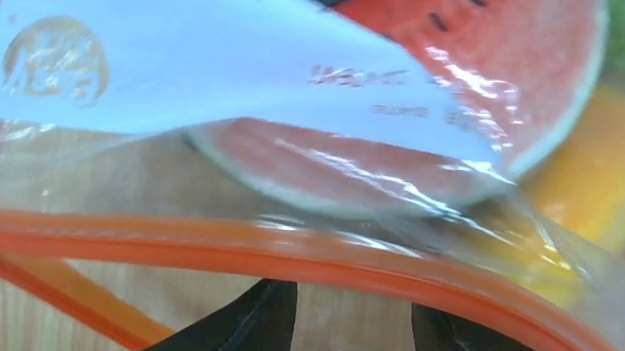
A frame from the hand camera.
(1) What's the camera depth reading for the watermelon slice at x=503, y=15? Use cm.
Solution: 14.1 cm
(2) How far away does the white label at x=127, y=31 sit from the point where this was shot? Use cm.
Solution: 11.2 cm
(3) How much do the fingers need to go left or right to get in line with the watermelon slice at x=503, y=15? Use cm.
Solution: right 4.5 cm
(4) The white label at x=127, y=31 is on the left or the right of the end effector?
Solution: left
